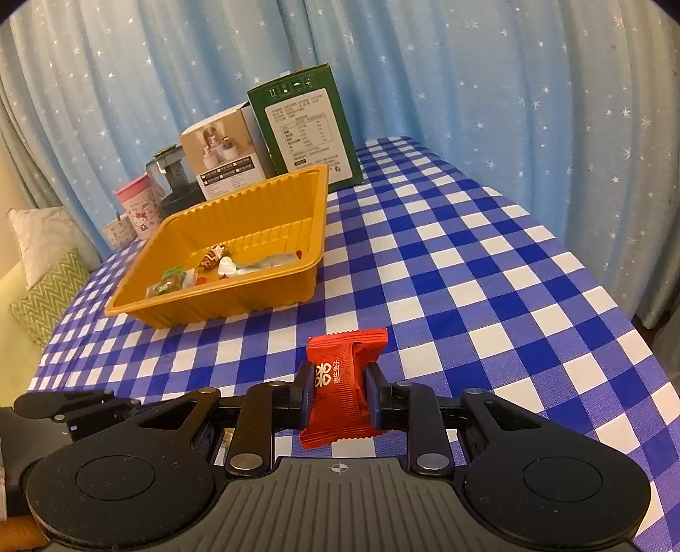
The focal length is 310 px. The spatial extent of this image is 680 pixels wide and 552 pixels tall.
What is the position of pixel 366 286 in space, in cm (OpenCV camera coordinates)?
(2.5, -0.7, 30.4)

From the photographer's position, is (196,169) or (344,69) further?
(344,69)

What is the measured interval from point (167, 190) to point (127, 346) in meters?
0.445

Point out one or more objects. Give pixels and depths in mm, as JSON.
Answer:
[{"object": "red snack packet", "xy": [344, 370], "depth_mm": 136}, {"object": "pink cup", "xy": [140, 204], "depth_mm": 602}, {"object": "orange tray", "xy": [264, 212], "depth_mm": 425}, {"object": "blue curtain", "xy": [468, 85], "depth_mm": 590}, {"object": "beige box", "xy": [221, 149], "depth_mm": 505}, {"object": "dark appliance", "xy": [174, 178], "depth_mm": 589}]

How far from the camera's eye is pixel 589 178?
63.8 centimetres

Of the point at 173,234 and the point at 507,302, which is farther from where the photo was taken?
the point at 173,234

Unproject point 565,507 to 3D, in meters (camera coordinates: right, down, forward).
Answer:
(0.040, 0.038, 0.036)

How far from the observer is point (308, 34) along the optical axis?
0.566 meters

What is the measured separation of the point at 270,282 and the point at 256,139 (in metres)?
0.367

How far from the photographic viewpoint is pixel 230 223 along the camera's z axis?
17.13 inches

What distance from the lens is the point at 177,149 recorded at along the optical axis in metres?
0.551

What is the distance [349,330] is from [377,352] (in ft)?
0.392

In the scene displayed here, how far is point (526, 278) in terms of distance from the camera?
0.249 m

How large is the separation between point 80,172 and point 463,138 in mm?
1400

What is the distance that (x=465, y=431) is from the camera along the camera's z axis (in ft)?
0.263

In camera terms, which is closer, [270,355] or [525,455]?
[525,455]

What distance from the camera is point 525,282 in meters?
0.247

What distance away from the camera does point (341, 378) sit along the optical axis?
134mm
